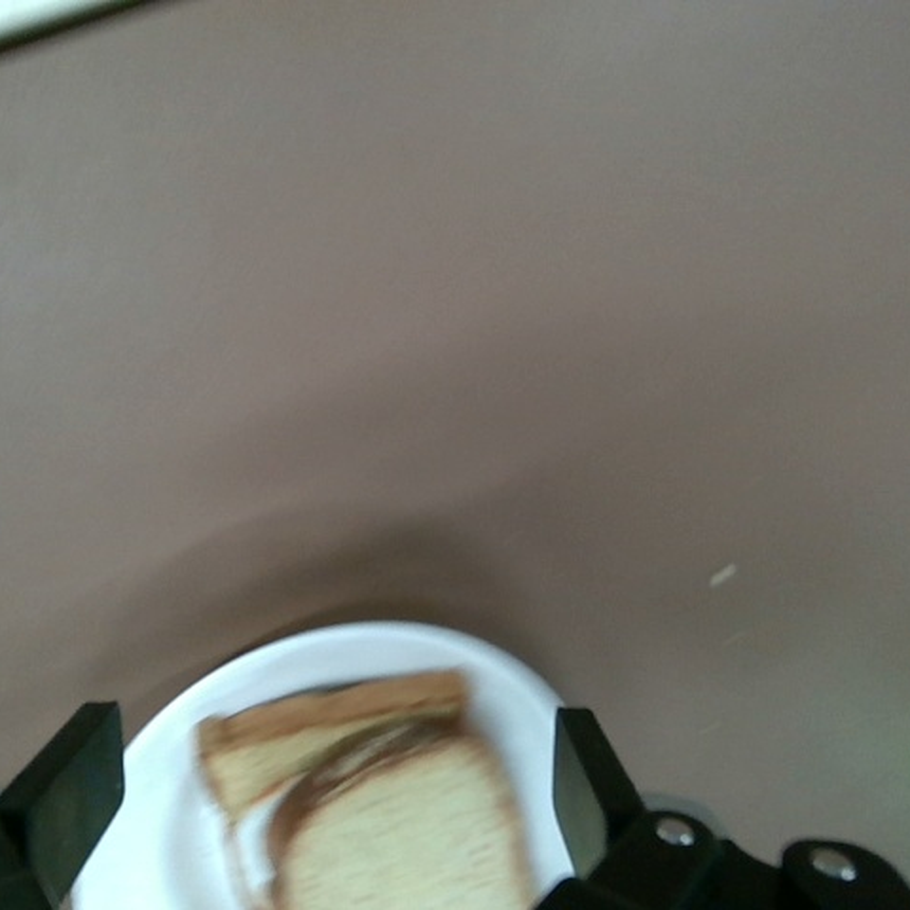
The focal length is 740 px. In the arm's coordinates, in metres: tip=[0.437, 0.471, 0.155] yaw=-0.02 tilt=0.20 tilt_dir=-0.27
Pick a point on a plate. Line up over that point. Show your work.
Plate: at (351, 664)
Going straight down, the gripper lands at: (293, 536)
Error right in the image ≈ 0.021 m
Error up in the image ≈ -0.050 m
Image right, in the arm's axes = (cos(yaw), sin(yaw)) = (cos(-0.02), sin(-0.02)) = (1.000, -0.020)
Image up, in the arm's axes = (-sin(yaw), cos(yaw)) = (0.020, 1.000)
Move = error right * image right + error up * image up = 0.021 * (1.000, -0.020) + (-0.050) * (0.020, 1.000) = (0.020, -0.050) m
Target = tip + move = (0.437, 0.471) + (0.020, -0.050) = (0.457, 0.421) m
Length of the move = sqrt(0.020^2 + (-0.050)^2) = 0.054 m
Lined up already (within 0.02 m)? 0.054 >= 0.02, so no
